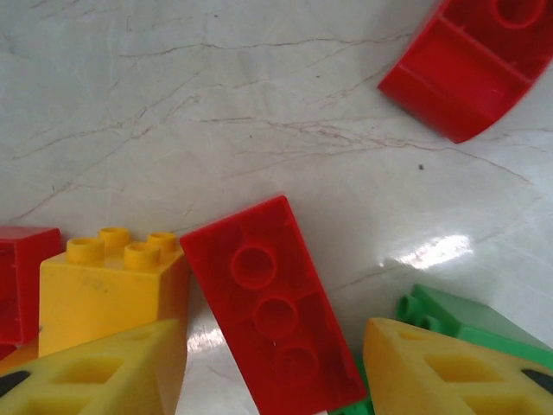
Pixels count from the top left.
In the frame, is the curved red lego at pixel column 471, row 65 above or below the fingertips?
above
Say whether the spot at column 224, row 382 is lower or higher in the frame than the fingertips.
lower
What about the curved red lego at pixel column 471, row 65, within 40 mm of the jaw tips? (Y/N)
N
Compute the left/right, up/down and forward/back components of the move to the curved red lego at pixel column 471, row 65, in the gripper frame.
right 52 mm, then up 67 mm, then forward 29 mm
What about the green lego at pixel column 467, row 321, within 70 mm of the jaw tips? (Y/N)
Y
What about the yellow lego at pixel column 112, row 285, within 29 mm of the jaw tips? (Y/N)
N
